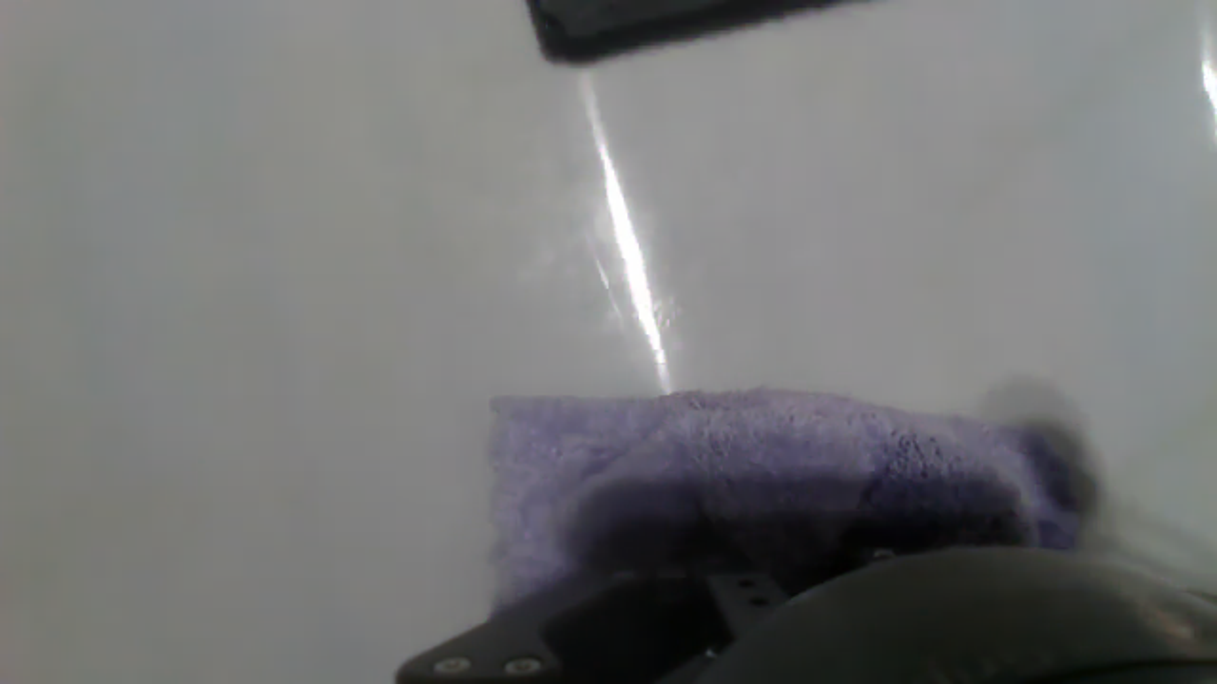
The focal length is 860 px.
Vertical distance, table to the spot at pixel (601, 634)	109 mm
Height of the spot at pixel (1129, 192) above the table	0 mm
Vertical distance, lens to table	231 mm
